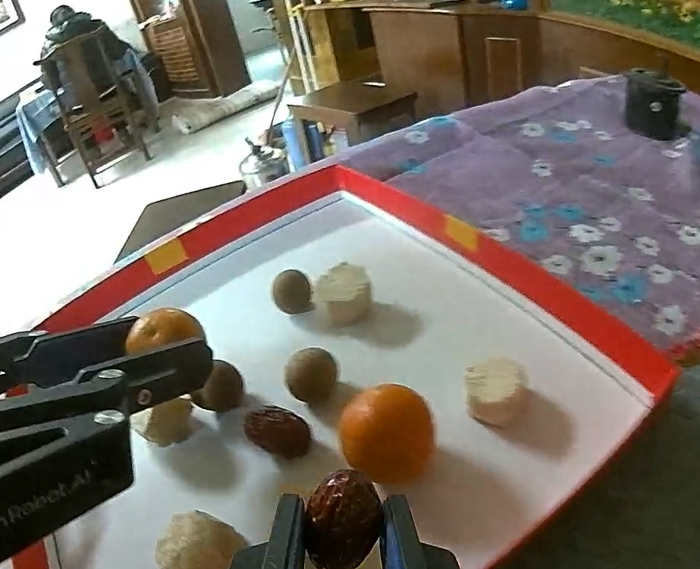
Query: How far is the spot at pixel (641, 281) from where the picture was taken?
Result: 238 mm
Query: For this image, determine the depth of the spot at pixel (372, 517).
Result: 102 mm
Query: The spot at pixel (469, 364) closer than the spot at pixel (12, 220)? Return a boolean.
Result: true
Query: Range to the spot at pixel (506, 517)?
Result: 146 mm
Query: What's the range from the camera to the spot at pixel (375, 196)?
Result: 313 mm
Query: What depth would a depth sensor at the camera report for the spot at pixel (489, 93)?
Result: 1433 mm
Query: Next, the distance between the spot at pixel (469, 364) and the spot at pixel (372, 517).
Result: 115 mm
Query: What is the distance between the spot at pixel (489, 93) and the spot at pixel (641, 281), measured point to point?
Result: 1389 mm
